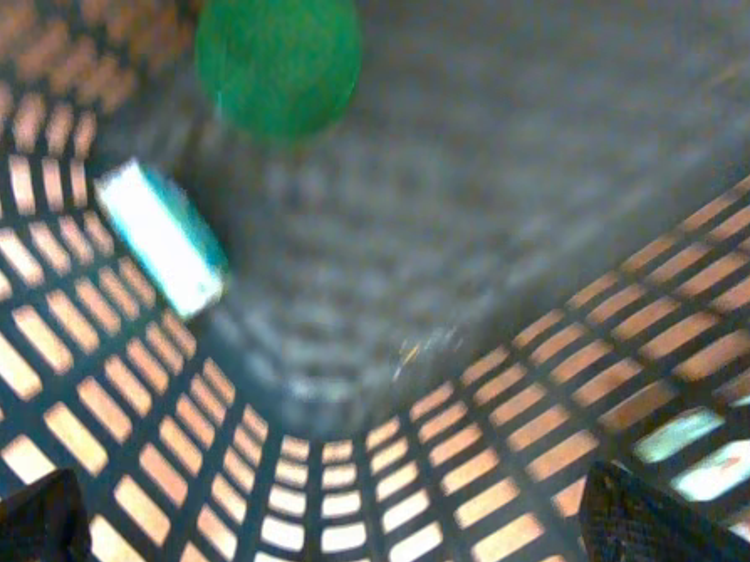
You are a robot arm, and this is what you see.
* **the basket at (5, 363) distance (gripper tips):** 14.4 cm
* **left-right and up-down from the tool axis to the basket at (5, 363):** 11.2 cm left; 2.7 cm down
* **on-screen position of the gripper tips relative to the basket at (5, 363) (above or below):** below
